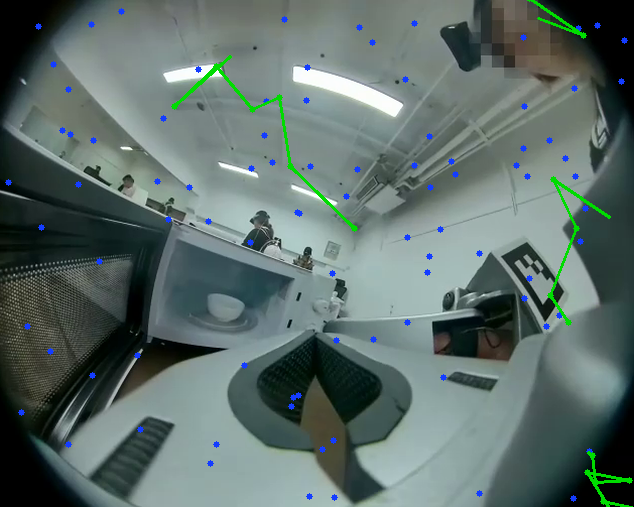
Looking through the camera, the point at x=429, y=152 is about 1.72 meters away.
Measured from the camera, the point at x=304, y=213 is 4.63 meters away.
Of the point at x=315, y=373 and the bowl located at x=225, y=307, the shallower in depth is the point at x=315, y=373.
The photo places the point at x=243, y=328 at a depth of 0.35 meters.
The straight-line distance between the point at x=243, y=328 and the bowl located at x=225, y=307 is 0.08 meters.
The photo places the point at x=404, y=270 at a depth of 2.28 meters.
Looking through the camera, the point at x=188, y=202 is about 3.76 meters away.
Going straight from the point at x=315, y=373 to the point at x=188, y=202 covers 5.63 meters.
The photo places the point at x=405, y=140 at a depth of 1.92 meters.
